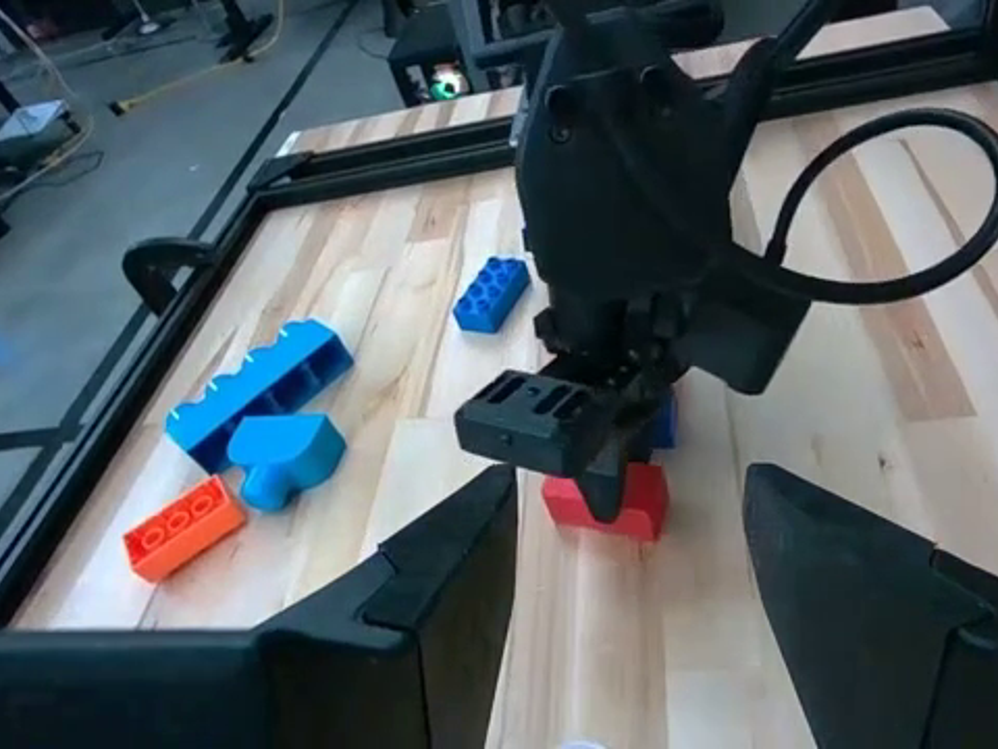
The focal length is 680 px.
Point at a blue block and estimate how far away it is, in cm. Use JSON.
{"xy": [285, 373], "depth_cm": 47.5}
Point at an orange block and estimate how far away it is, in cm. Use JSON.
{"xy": [167, 541], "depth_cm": 40.0}
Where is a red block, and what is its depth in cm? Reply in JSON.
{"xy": [637, 523], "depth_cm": 35.1}
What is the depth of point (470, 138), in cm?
71.3
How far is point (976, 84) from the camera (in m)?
0.591
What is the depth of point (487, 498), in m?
0.092
